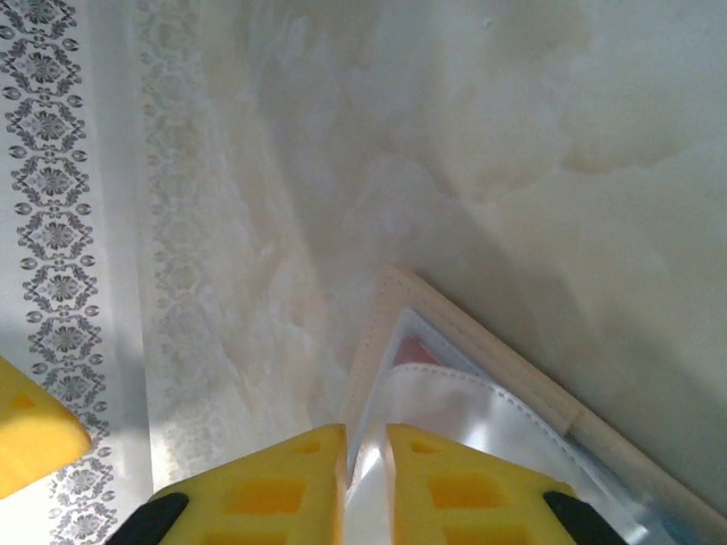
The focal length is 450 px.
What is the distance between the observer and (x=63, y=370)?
1.683 feet

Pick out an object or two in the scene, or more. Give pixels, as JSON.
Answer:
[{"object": "clear sleeve", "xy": [500, 421]}]

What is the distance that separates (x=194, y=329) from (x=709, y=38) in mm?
309

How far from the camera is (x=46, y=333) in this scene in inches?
19.69

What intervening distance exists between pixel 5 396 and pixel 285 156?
0.120 meters

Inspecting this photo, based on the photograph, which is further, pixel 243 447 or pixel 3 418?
pixel 243 447

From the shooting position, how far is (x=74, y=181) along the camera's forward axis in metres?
0.501

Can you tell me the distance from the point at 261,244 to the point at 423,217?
0.352 ft

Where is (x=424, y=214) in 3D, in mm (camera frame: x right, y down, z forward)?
(16, -17, 118)

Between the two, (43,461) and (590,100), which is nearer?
(590,100)

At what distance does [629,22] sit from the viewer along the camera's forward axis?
0.243ft

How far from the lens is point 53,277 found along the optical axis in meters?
0.499

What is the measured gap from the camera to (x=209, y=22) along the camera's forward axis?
23.9 centimetres

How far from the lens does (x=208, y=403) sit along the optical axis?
0.300m

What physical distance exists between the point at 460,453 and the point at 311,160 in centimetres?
11.9

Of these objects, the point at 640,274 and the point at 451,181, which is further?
the point at 451,181

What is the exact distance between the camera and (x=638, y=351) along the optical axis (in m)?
0.078

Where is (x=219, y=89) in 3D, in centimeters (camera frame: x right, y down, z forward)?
(-7.6, -9.9, 23.4)
